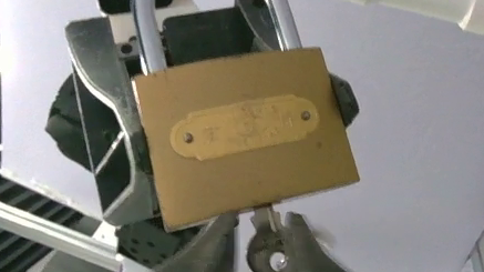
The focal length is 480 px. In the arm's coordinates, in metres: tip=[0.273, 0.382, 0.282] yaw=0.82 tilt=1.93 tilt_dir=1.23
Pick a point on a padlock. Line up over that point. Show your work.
Padlock: pixel (240, 112)
Spot straight below the gripper: (261, 220)
Error right in the picture ≈ 0.028 m, after correcting for the viewing angle (in raw pixels, the point is left of the landing spot)
Error up in the picture ≈ -0.007 m, after correcting for the viewing angle (in raw pixels, the point is above the landing spot)
Picture right, in the arm's axes = (cos(yaw), sin(yaw)) = (cos(0.82), sin(0.82)) = (0.682, 0.731)
Picture up, in the arm's axes = (-sin(yaw), cos(yaw)) = (-0.731, 0.682)
Move = error right · picture right + error up · picture up = 0.028 · (0.682, 0.731) + (-0.007) · (-0.731, 0.682) = (0.024, 0.016) m
Goal = tip + move = (0.273, 0.382) + (0.024, 0.016) = (0.297, 0.398) m
Length of the move = √(0.024² + 0.016²) = 0.029 m
Lined up already (within 0.02 m)? 0.029 ≥ 0.02, so no
